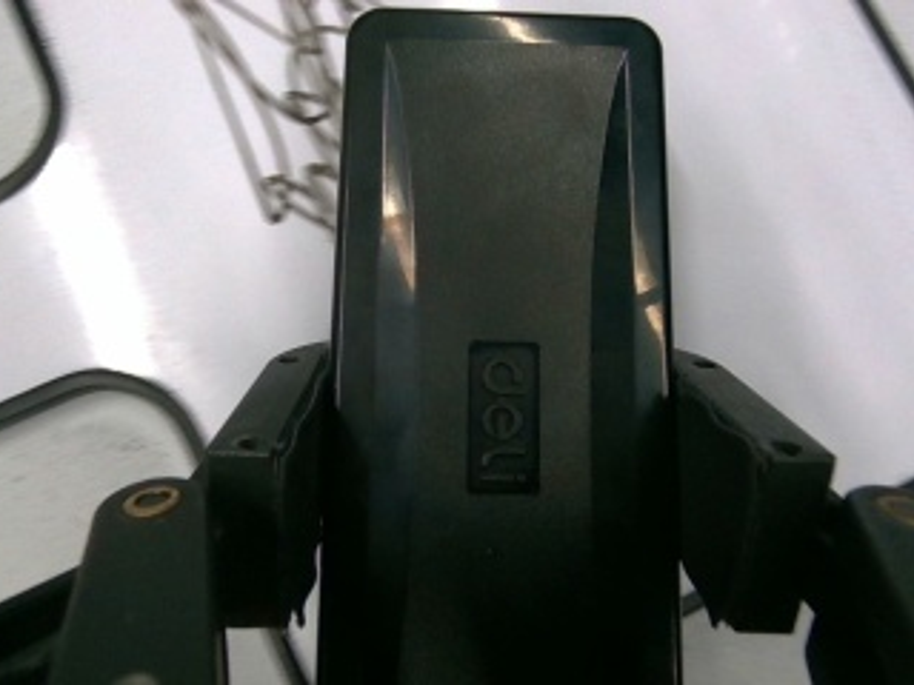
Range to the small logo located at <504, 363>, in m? 0.077
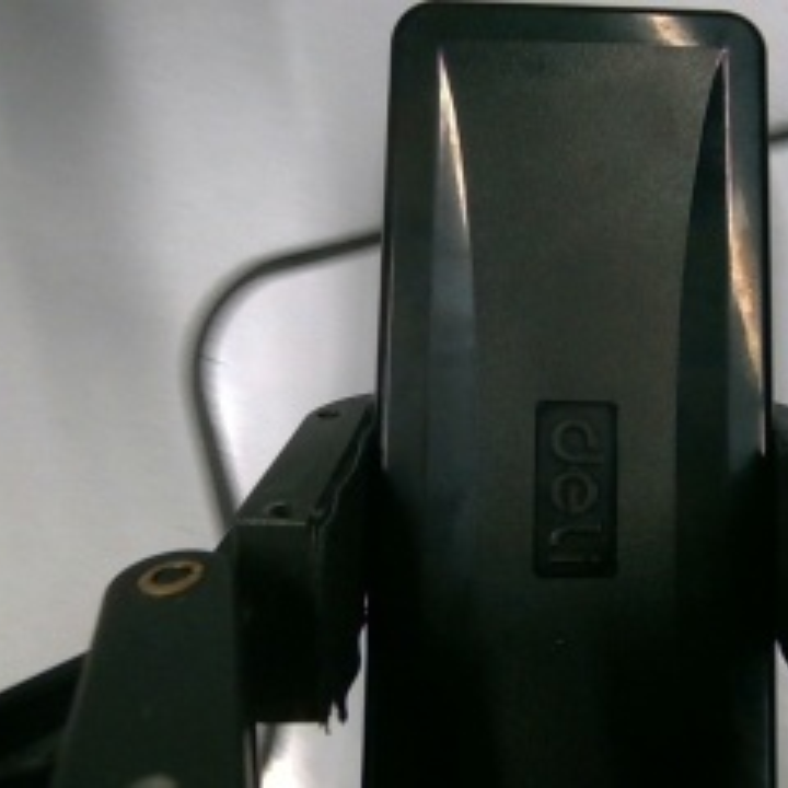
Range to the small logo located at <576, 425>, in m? 0.078
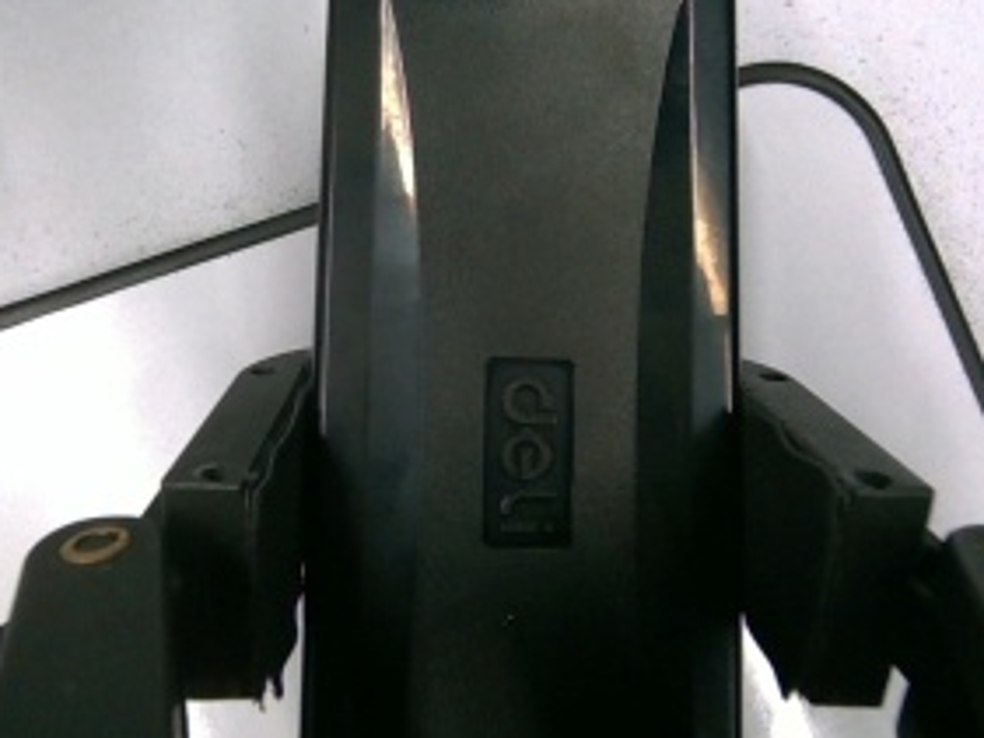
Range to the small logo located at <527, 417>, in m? 0.077
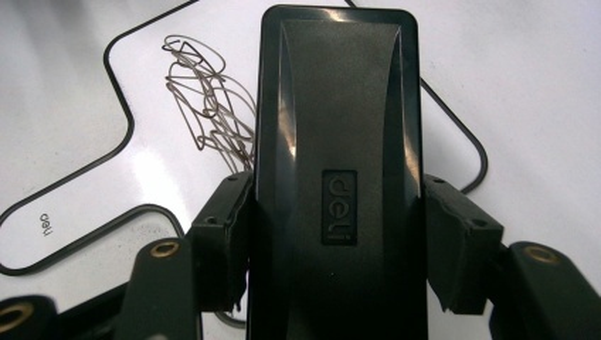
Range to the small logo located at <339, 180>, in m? 0.078
